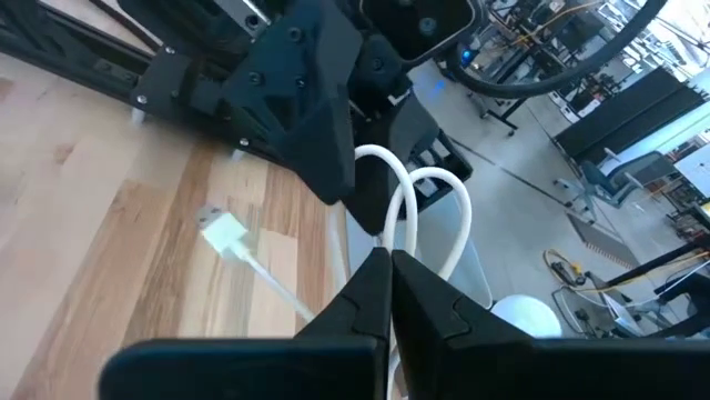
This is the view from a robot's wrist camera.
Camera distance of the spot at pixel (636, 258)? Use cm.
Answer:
425.7 cm
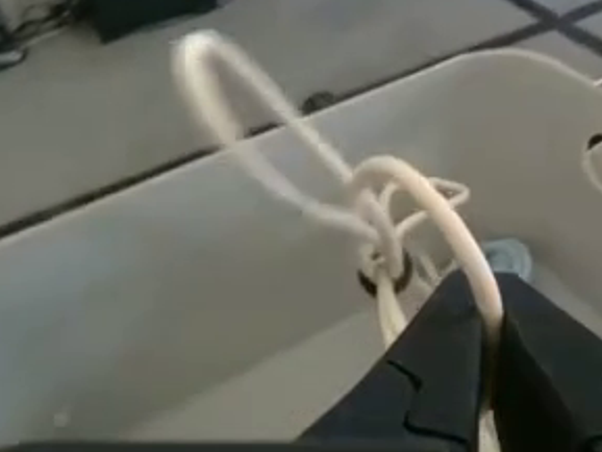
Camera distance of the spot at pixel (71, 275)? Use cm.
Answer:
18.8 cm
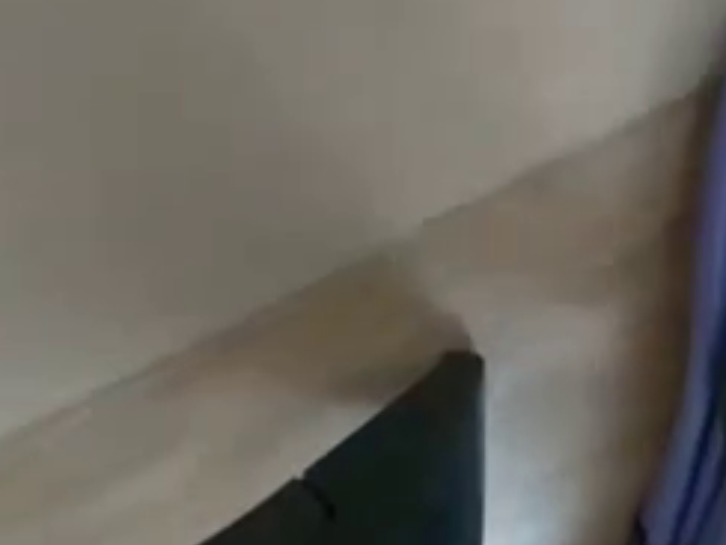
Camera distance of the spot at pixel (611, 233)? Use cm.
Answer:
10.0 cm
